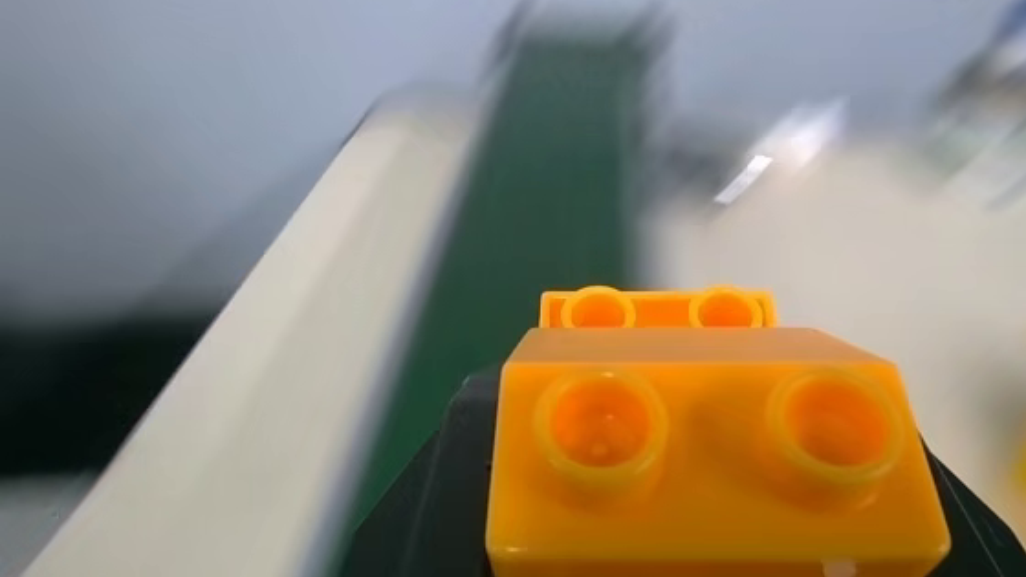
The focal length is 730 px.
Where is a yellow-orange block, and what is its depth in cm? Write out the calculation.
Position in the image: (709, 488)
Edge pixels: (490, 497), (937, 497)
Span in the image = 937 - 490 = 447 px
Physical span: about 3.7 cm
Distance from the camera = focal length * physical span / span in the image = 730 * 3.7 / 447 = 6.0 cm
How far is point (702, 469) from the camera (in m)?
0.060
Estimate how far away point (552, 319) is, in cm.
10.1
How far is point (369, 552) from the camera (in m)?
0.061
